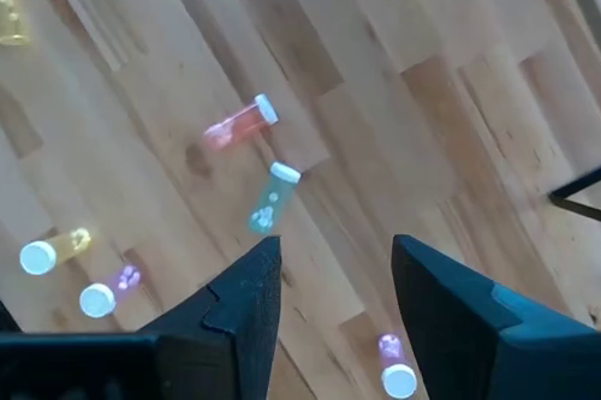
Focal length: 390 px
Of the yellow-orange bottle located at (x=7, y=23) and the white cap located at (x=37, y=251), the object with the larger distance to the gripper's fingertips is the yellow-orange bottle.
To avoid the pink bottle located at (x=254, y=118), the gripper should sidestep right.
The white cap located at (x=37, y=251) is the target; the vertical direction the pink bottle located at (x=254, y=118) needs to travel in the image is down.
